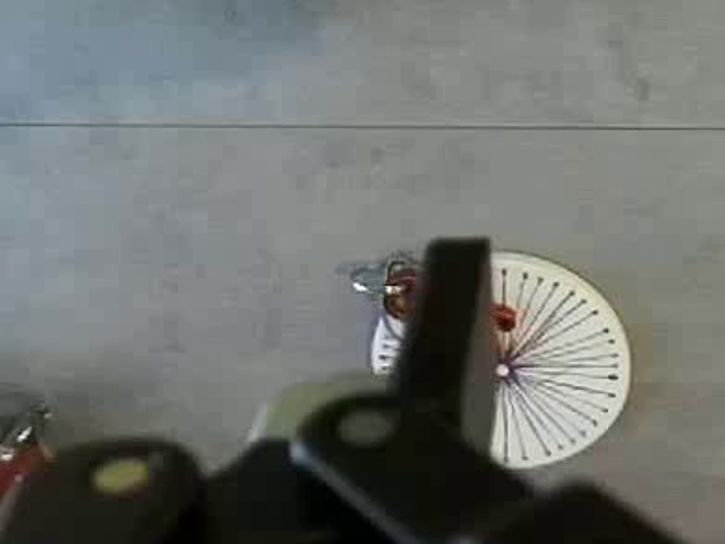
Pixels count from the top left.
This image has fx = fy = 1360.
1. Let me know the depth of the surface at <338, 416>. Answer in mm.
120
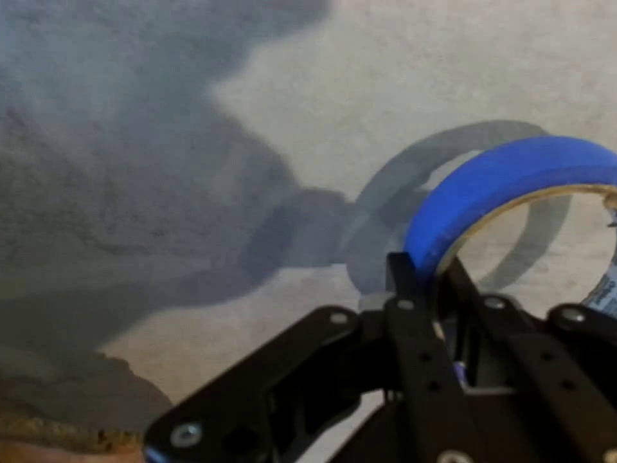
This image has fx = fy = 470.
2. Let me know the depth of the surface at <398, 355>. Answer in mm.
98
